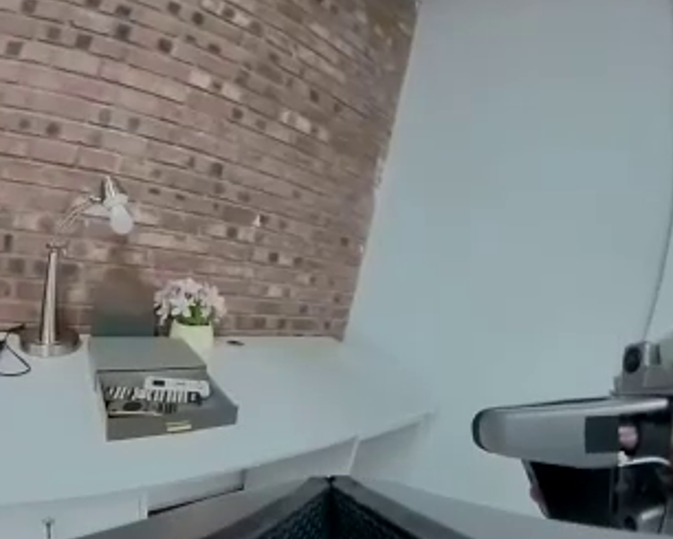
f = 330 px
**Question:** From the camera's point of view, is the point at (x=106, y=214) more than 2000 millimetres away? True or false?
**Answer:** False.

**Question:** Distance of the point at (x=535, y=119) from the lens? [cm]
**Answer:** 101.3 centimetres.

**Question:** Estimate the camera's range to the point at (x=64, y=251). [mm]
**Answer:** It's 719 millimetres away.

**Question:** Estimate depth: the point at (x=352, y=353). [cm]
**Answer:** Estimated at 127.4 centimetres.

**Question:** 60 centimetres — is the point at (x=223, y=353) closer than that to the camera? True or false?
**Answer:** False.

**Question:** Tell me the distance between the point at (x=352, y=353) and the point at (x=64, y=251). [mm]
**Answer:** About 1024 millimetres, straight-line.

